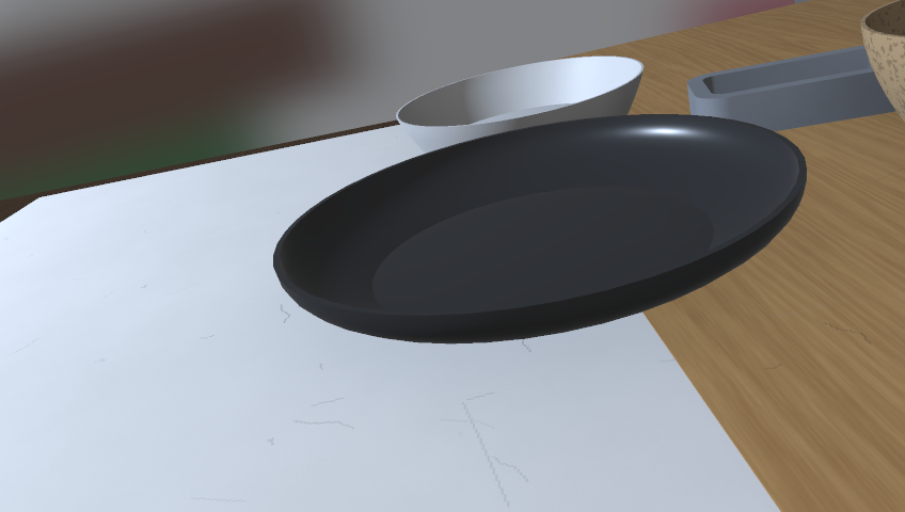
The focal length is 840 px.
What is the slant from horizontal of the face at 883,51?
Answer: approx. 81 degrees
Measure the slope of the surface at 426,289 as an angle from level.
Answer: approx. 0 degrees
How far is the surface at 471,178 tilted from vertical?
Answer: approx. 59 degrees
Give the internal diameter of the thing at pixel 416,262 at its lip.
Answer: approx. 6.5 inches
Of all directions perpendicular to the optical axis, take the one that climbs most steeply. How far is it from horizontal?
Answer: approx. 69 degrees
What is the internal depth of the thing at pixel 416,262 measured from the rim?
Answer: approx. 0.8 inches
